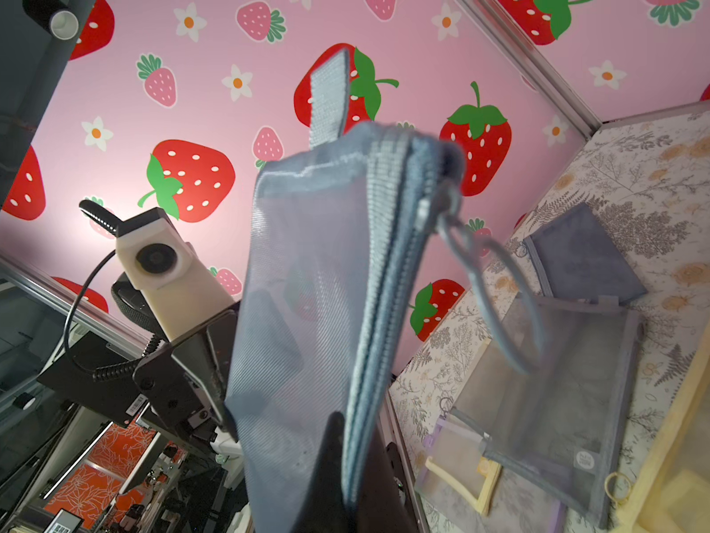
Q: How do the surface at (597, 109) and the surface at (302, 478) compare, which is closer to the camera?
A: The surface at (302, 478)
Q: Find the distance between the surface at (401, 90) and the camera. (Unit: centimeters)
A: Around 64.2 centimeters
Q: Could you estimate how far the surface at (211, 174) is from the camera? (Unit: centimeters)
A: Around 65.5 centimeters
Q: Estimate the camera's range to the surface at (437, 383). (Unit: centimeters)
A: Around 60.4 centimeters
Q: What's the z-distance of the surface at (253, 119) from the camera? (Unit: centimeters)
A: Around 63.4 centimeters
